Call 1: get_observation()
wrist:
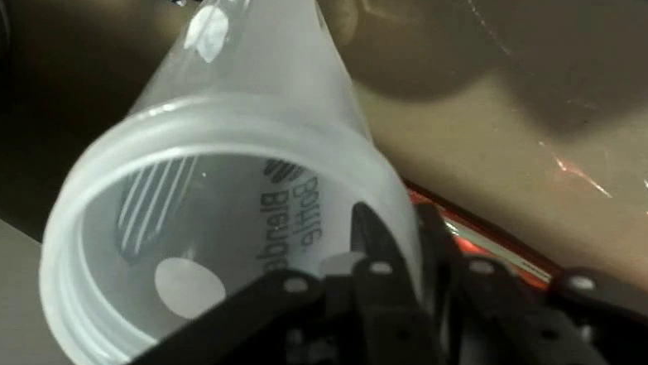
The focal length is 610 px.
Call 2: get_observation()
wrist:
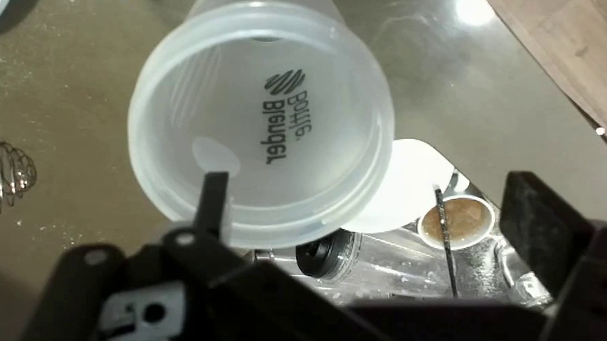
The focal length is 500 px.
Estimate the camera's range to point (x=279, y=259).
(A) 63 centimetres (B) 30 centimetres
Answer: (A) 63 centimetres
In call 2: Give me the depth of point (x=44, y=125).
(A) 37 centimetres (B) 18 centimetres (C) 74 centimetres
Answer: (A) 37 centimetres
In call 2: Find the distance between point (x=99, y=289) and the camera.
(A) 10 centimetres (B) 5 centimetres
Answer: (A) 10 centimetres
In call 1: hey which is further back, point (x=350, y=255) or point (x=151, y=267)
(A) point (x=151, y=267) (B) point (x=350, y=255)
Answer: (A) point (x=151, y=267)
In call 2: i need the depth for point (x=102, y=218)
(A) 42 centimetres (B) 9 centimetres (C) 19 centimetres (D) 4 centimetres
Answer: (A) 42 centimetres
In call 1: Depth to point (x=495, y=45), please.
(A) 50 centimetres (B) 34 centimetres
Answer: (B) 34 centimetres
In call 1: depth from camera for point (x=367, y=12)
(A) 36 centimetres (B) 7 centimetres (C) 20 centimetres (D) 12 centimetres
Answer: (A) 36 centimetres
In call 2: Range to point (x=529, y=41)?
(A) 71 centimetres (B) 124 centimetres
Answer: (B) 124 centimetres
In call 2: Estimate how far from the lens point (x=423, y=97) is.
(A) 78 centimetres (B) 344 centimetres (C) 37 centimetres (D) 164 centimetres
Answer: (C) 37 centimetres
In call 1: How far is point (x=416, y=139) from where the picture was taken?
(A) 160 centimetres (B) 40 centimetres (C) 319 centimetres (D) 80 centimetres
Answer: (B) 40 centimetres
